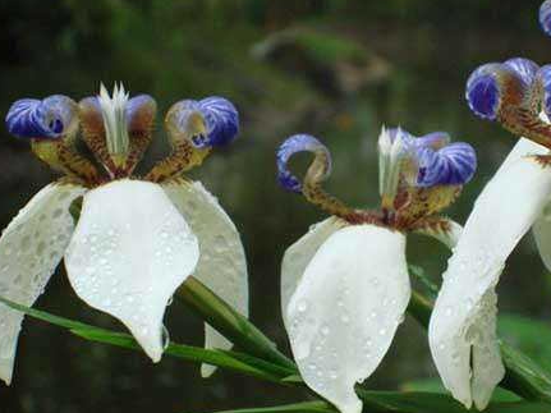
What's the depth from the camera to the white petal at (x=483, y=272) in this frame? Estimated at 31.5 cm.
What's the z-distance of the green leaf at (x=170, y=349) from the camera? 32.6 cm, roughly.
